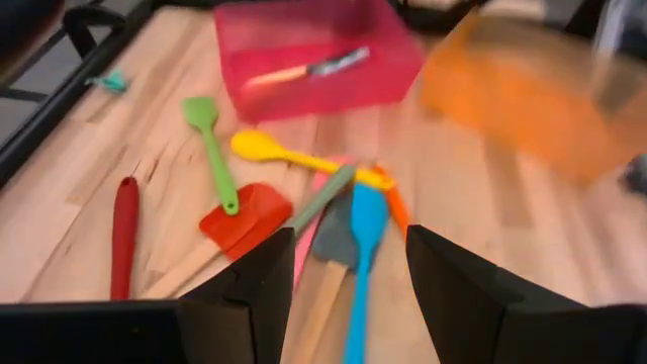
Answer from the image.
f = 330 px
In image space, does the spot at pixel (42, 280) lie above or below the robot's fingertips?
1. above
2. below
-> 2
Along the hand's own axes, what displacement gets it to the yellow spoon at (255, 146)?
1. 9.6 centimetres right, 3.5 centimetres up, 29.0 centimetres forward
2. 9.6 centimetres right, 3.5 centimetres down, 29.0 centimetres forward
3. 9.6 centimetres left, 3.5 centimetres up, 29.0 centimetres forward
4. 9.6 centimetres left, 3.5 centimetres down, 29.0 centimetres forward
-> 4
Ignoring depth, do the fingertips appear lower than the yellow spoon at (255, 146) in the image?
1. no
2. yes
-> 2
